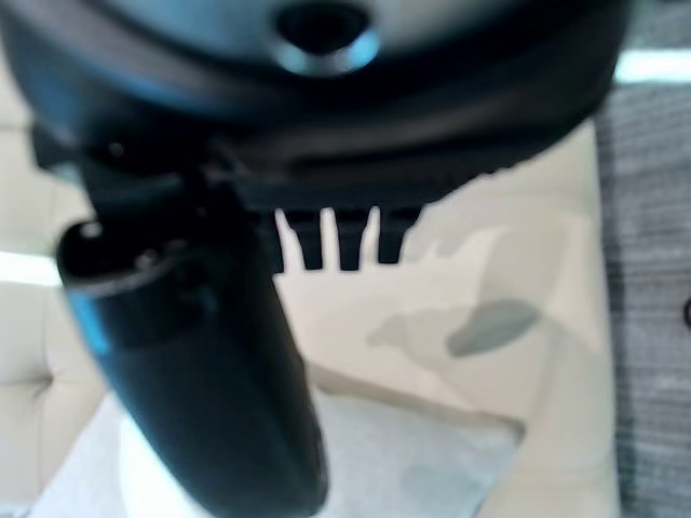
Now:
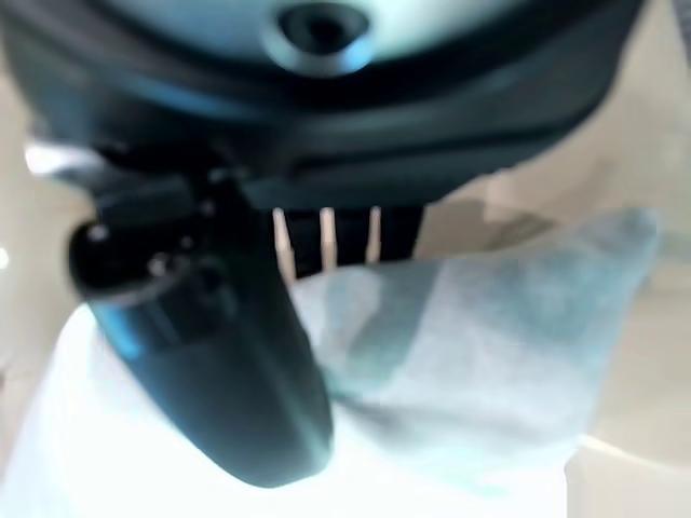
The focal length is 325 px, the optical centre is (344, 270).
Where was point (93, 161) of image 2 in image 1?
moved
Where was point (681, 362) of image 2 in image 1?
out of view
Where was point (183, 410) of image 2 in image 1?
on the gripper
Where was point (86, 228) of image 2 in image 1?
on the gripper
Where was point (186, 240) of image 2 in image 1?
on the gripper
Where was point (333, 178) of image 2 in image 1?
on the gripper
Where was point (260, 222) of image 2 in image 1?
on the gripper
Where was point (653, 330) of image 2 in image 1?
out of view
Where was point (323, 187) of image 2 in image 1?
on the gripper
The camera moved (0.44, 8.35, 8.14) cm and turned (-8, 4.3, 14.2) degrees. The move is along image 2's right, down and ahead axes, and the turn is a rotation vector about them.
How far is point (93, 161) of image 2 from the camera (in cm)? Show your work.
In image 1: it moved, so can't triangulate
Depth ≈ 5.1 cm
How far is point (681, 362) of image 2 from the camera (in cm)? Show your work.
In image 1: out of view, so can't triangulate
Depth ≈ 14.1 cm
